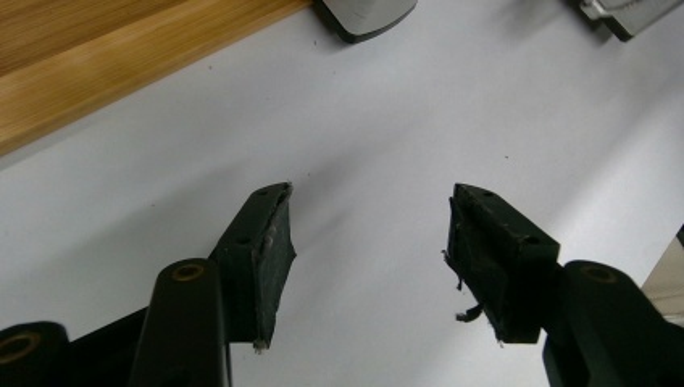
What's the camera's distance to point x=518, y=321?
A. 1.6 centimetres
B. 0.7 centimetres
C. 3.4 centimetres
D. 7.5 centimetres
D
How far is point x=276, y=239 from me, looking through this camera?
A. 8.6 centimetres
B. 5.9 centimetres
A
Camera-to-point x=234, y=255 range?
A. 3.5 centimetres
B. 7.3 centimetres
B
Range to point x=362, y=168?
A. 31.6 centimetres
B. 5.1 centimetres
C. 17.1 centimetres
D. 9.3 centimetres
C
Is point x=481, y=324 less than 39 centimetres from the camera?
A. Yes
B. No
A
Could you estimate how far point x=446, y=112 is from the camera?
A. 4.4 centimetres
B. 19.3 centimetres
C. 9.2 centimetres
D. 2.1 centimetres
B
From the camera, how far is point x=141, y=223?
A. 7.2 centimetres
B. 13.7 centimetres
B
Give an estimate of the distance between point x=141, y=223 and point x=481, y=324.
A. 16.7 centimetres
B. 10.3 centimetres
A
